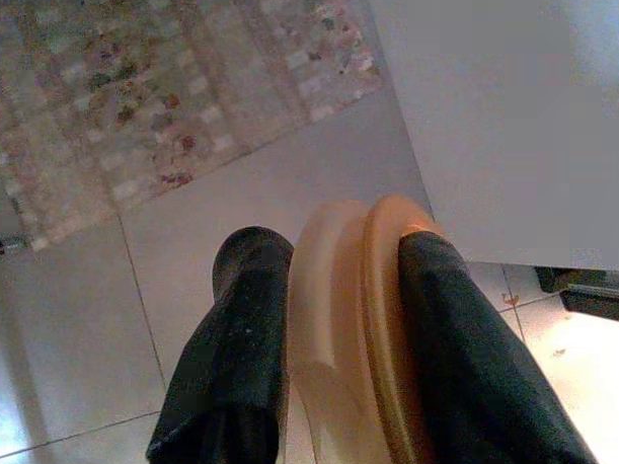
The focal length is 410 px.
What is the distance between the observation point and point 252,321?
0.201ft

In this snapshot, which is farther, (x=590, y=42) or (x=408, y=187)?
(x=408, y=187)

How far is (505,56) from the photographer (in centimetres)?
34.6

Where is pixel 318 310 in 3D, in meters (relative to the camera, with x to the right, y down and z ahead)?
(0.002, 0.013, 0.070)

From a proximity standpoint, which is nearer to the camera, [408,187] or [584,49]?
[584,49]

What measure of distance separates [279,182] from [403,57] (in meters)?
0.257

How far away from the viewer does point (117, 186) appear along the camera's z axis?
64.4 cm

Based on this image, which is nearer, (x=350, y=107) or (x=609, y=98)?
(x=609, y=98)

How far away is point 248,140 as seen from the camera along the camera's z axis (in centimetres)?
64.7

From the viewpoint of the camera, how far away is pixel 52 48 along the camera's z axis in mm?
650

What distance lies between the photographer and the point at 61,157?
0.645m

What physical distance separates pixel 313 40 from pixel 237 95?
151mm

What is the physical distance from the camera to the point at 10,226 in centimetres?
63.8

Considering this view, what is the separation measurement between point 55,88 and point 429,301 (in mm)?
757

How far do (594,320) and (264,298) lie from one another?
0.753 meters

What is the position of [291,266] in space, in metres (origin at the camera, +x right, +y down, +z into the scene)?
(-0.003, 0.007, 0.079)

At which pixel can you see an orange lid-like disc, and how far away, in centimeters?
[367,322], 6.8 centimeters

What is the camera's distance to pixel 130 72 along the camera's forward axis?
0.649 meters
